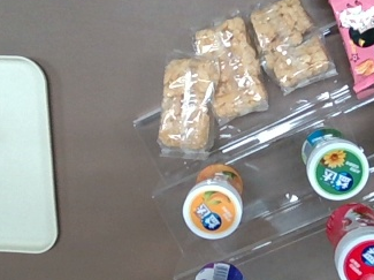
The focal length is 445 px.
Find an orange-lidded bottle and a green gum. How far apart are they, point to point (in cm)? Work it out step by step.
Orange-lidded bottle: at (213, 203), depth ≈ 41.0 cm
Green gum: at (336, 167), depth ≈ 39.8 cm
Offset across the image ≈ 11.6 cm
Depth offset = 41.0 - 39.8 = 1.2 cm
Total distance = √(offset across the image² + depth offset²) = √(11.6² + 1.2²) = 11.7 cm
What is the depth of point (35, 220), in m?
0.607
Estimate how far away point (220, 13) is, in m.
0.532
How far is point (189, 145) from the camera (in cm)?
51.1
